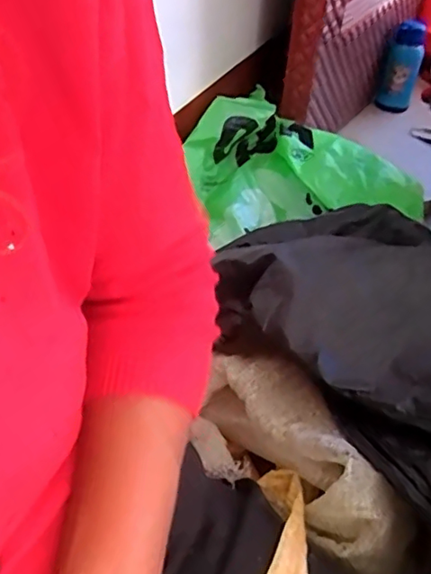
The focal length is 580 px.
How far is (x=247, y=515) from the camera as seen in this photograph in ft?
1.266

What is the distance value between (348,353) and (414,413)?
0.080m

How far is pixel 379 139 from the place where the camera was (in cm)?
148.5

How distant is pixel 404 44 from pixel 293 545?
3.957ft

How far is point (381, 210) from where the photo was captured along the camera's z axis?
79.7cm

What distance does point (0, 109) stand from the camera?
0.568 feet

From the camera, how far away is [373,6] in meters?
1.294

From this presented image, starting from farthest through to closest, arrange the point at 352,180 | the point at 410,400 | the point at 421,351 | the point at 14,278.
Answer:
1. the point at 352,180
2. the point at 421,351
3. the point at 410,400
4. the point at 14,278

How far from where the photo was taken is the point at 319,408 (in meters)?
0.484

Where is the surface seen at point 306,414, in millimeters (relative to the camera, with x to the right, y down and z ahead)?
(75, 105, 476)

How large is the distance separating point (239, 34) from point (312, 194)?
36.9 cm

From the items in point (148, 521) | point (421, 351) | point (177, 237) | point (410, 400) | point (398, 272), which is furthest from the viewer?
point (398, 272)

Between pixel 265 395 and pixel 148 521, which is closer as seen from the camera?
pixel 148 521

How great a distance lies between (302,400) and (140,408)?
236mm

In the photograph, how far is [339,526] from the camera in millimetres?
422

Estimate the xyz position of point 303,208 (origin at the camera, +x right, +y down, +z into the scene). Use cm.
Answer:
(15.9, -14.2, 104.5)

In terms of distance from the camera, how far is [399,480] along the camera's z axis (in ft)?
1.295

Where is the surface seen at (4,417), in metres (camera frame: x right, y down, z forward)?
(-0.075, 0.046, 0.205)

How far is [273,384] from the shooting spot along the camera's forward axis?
503mm

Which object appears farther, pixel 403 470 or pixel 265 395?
pixel 265 395

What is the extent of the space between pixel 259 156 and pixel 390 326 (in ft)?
2.153

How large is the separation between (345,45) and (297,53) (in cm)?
20.6

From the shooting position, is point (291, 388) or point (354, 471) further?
point (291, 388)
